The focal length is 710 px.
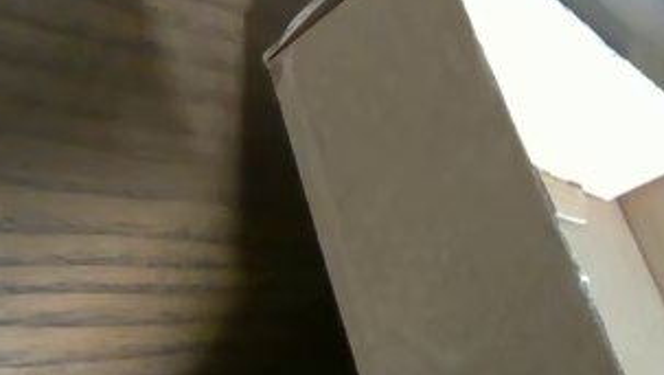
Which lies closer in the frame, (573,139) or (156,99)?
(156,99)

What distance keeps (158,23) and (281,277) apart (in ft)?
0.220

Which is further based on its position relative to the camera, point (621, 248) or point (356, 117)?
point (621, 248)

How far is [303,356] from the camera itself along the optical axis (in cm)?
17.8

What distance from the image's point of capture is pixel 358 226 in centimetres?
12.1

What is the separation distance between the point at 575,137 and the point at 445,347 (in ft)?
0.399

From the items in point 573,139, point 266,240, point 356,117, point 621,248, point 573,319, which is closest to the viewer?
point 573,319

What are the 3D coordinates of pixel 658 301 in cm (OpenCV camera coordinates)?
(11.2, 3.9, 25.1)

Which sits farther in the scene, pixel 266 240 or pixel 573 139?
pixel 573 139

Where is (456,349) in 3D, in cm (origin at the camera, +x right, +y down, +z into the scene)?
(1.9, 2.5, 10.9)

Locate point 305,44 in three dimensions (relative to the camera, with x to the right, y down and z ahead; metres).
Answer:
(-0.005, -0.026, 0.129)

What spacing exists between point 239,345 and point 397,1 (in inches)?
3.30

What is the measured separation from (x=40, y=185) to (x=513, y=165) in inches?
2.91

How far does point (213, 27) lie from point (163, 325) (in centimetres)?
5.9

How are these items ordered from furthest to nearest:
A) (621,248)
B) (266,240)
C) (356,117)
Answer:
1. (621,248)
2. (266,240)
3. (356,117)

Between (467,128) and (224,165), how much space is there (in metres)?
0.053

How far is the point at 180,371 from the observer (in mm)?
147

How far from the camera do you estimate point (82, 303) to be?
0.407ft

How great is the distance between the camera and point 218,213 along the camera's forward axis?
144 millimetres

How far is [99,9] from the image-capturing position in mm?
113

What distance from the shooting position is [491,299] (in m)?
0.106

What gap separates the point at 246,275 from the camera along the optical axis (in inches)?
6.10

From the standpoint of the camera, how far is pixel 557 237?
102 millimetres
